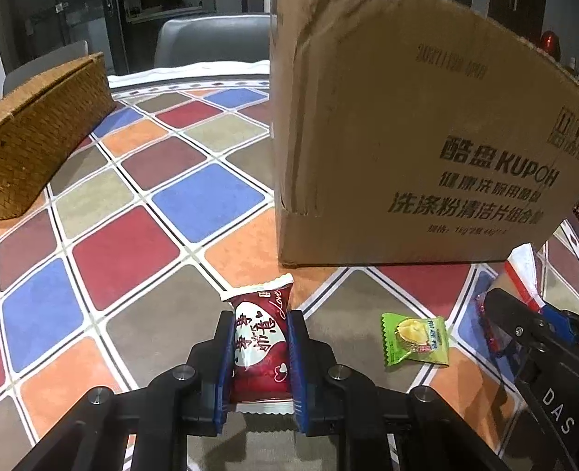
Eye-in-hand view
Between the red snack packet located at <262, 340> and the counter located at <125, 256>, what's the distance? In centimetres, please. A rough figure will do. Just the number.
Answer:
12
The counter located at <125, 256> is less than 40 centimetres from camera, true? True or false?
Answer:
true
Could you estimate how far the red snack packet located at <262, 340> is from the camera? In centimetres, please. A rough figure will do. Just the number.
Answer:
10
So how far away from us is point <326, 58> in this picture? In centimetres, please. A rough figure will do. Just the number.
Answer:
8
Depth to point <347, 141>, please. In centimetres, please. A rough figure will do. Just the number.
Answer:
10
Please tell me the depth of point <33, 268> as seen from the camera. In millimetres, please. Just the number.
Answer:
148
